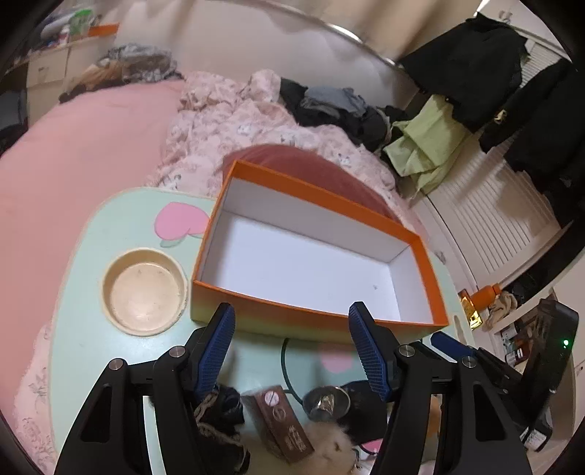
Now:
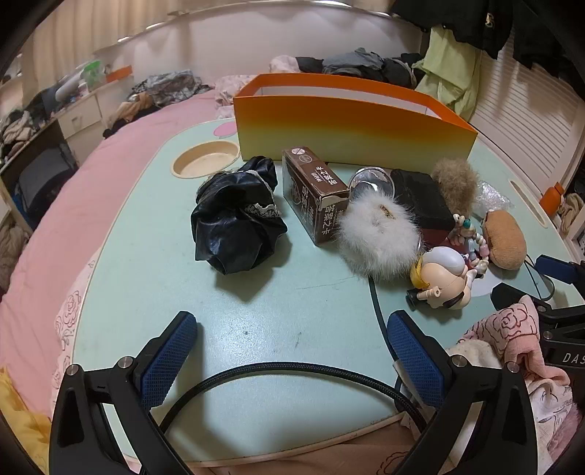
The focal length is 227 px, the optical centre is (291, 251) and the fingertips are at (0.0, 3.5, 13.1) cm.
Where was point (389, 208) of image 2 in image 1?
[339, 444]
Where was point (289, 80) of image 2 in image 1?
[267, 180]
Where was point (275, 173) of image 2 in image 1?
[242, 413]
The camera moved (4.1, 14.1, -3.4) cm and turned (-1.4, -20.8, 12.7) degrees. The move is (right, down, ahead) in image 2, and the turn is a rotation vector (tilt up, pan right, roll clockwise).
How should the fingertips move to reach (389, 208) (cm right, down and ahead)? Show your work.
Match in image 1: (339, 444)
Lens distortion: too large to triangulate
Depth ≈ 12.5 cm
Right of the camera ≈ 5.9 cm
Down from the camera ≈ -2.6 cm
Offset = (right, down, depth) − fingertips = (5.9, -2.6, 12.5) − (0.0, 3.5, 13.1) = (5.9, -6.1, -0.6) cm
If I closed now, would that point be between the fingertips? no
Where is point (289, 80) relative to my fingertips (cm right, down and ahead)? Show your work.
Match in image 1: (267, 180)
Lens distortion: too large to triangulate
Depth ≈ 21.9 cm
Right of the camera ≈ -0.3 cm
Down from the camera ≈ -20.8 cm
Offset = (right, down, depth) − fingertips = (-0.3, -20.8, 21.9) − (0.0, 3.5, 13.1) = (-0.3, -24.3, 8.8) cm
If I closed now, would that point be between the fingertips? no
